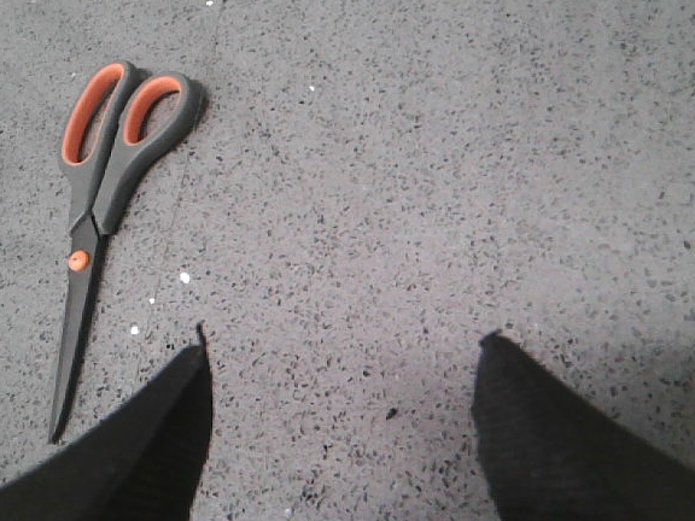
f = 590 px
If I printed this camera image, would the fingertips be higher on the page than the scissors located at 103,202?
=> no
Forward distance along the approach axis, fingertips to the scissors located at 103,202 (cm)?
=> around 18.5 cm
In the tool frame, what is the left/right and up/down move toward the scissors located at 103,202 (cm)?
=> left by 12.0 cm, then down by 2.3 cm
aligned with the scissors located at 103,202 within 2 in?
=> no
